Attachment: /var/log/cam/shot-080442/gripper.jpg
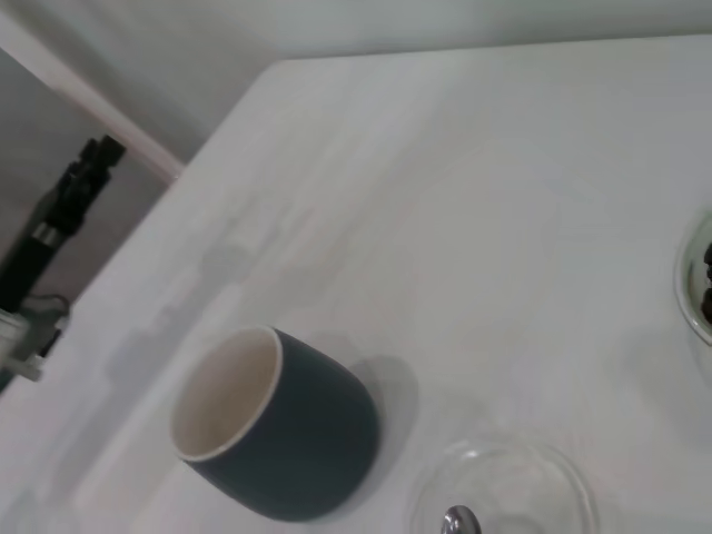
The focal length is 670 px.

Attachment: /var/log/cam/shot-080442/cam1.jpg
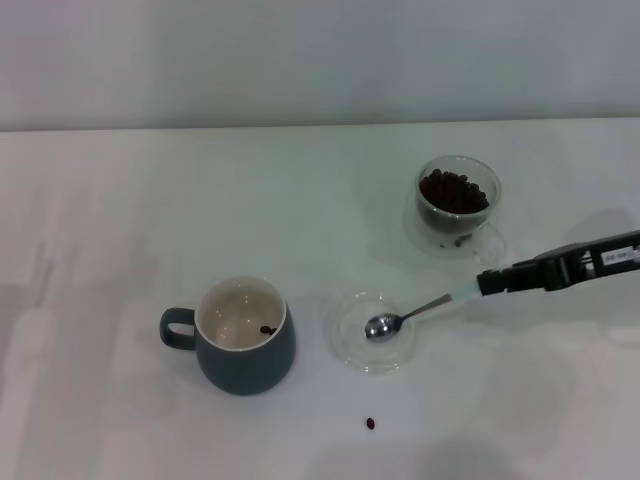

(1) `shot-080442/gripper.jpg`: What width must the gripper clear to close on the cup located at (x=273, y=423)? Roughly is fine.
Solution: about 108 millimetres
